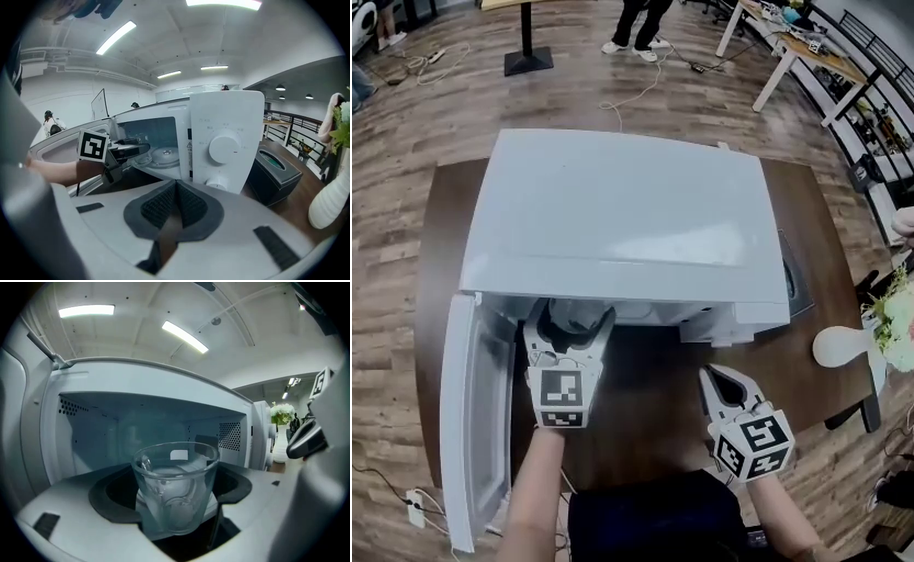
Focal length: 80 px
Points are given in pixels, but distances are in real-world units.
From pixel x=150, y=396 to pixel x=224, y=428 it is 0.203 m.
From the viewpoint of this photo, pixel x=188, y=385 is 0.088 m away.
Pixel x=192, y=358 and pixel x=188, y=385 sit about 4.102 m from each other.
